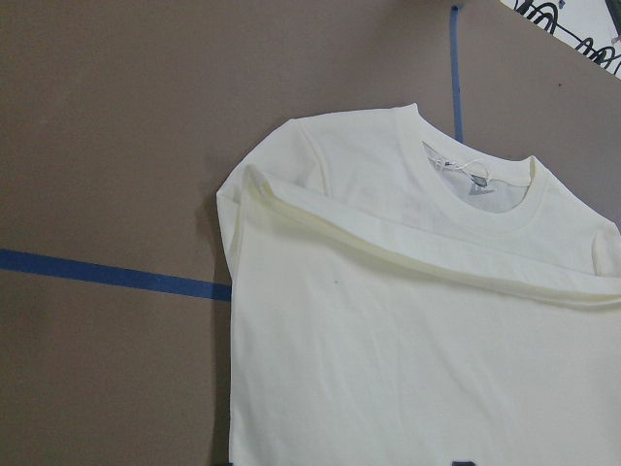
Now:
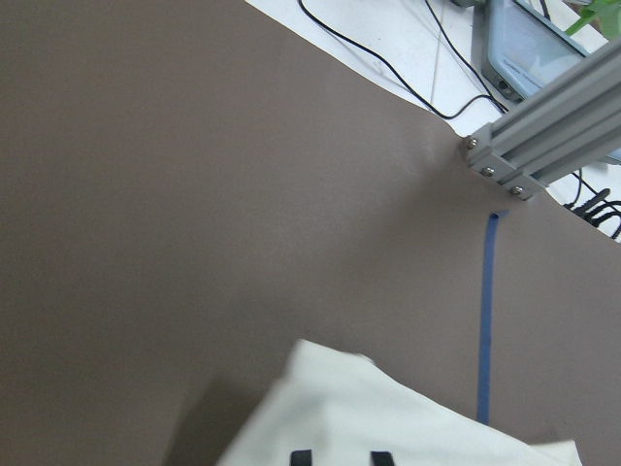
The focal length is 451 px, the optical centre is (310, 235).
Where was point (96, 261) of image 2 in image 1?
[227, 34]
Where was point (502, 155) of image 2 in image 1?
out of view
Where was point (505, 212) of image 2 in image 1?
[461, 5]
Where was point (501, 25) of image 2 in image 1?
out of view
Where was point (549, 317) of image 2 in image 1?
[496, 77]
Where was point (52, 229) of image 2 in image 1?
[199, 15]
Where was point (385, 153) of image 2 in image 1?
out of view
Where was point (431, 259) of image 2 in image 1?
[415, 37]
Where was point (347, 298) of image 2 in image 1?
[368, 60]
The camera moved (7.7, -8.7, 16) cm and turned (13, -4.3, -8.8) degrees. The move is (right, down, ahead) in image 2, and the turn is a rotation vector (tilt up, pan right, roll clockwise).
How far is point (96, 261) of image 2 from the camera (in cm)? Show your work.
Same point in image 1: (227, 34)
Lens distortion: small
With the camera's turn undone = (227, 34) rotated by (-13, 4.3, 8.8) degrees = (288, 141)
Disparity in x = 288 - 96 = 192 px
Pixels from centre = 288 - 310 = -22 px
Depth = (focal length * move right - pixels from centre * move ahead) / disparity = (451 * 7.7 - (-22) * 16) / 192 = (3472.7 - (-352)) / 192 = 3824.7 / 192 = 19.9 cm
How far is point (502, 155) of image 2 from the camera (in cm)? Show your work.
Same point in image 1: out of view, so can't triangulate
Depth: about 34.2 cm
